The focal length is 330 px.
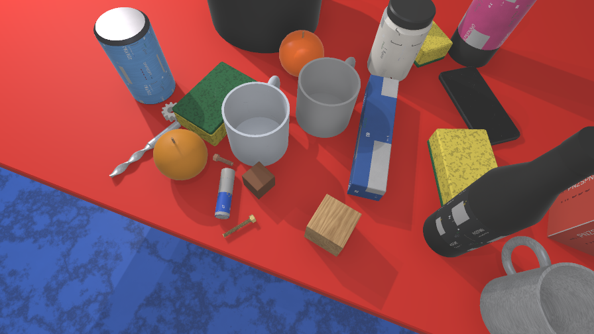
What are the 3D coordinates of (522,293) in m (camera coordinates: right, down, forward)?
(0.223, 0.125, 0.324)

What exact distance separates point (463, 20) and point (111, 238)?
3.641ft

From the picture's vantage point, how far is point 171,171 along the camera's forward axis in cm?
40.2

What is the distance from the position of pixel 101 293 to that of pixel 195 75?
0.809 m

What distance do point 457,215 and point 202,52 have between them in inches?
17.88

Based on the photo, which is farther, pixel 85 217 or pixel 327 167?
pixel 85 217

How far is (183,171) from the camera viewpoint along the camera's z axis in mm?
403

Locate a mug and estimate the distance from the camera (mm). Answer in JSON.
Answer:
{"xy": [256, 118], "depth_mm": 489}

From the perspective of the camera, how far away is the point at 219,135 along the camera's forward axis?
458 mm

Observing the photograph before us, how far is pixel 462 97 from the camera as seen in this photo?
52.0 cm

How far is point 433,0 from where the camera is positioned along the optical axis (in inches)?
25.01

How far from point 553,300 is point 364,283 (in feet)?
0.708

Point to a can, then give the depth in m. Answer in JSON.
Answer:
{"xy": [135, 54], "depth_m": 0.407}

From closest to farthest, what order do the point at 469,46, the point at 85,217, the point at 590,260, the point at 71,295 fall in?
the point at 590,260, the point at 469,46, the point at 71,295, the point at 85,217

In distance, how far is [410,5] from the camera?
442 mm

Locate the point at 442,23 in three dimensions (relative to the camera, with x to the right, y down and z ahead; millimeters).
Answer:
(270, -266, 608)

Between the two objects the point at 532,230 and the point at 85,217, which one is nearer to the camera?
the point at 532,230

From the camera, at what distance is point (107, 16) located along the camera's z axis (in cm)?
40.5

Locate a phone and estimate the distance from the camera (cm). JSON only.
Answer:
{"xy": [478, 104], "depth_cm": 51.6}

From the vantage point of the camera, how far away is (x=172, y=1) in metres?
0.599
